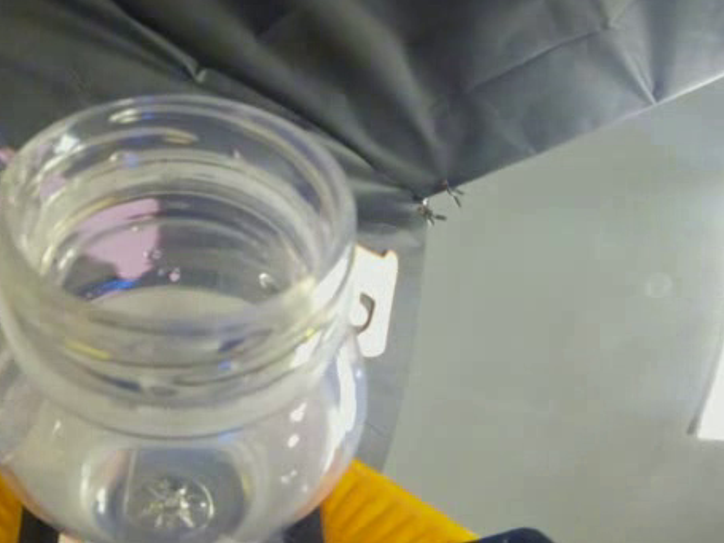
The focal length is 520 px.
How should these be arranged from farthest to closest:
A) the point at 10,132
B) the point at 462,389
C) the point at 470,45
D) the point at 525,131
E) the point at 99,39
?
the point at 462,389 → the point at 525,131 → the point at 470,45 → the point at 99,39 → the point at 10,132

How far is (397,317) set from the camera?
131.7 centimetres

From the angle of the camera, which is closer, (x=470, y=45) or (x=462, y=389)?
(x=470, y=45)

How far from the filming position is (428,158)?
1.26 metres

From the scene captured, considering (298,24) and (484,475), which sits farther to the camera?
(484,475)

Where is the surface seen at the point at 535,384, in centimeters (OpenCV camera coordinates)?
(49.3, 34.6, 135.0)

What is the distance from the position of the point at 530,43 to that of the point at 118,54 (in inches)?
31.81

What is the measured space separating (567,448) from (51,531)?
1427 millimetres

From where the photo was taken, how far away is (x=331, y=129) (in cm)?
113.7

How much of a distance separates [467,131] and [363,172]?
28.8cm

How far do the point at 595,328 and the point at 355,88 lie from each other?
95.1 cm

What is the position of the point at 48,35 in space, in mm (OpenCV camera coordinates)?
(-521, -483, 708)

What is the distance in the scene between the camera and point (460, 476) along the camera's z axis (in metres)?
1.33

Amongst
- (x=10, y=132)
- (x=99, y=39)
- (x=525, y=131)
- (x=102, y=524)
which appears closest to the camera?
(x=102, y=524)

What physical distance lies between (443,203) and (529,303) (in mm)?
434

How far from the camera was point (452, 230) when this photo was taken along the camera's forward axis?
156.5 cm

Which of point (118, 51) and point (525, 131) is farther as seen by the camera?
point (525, 131)

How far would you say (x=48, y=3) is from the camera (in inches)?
28.08

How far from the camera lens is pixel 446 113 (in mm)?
1113

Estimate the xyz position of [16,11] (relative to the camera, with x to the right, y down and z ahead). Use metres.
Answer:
(-0.571, -0.535, 0.663)

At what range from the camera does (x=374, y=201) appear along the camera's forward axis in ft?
4.28

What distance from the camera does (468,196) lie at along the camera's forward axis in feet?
5.18

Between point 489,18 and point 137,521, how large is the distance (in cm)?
101.1
